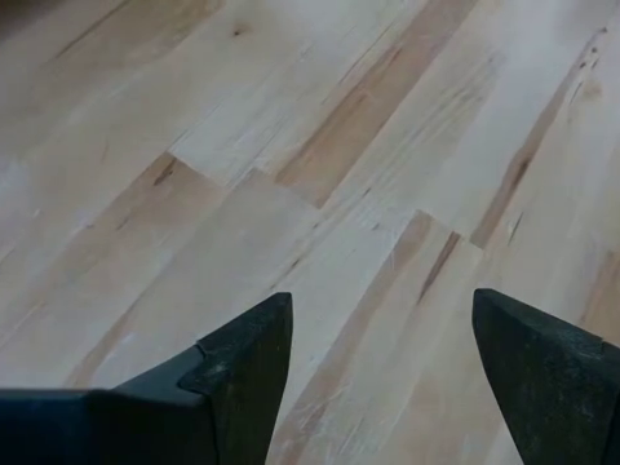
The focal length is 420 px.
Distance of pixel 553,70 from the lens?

It's roughly 11in from the lens.

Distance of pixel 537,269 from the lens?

It's roughly 9in from the lens.

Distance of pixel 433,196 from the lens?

It's roughly 9in from the lens.

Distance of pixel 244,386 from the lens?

It's roughly 3in from the lens.

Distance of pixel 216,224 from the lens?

It's roughly 9in from the lens.

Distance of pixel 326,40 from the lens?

It's roughly 11in from the lens.

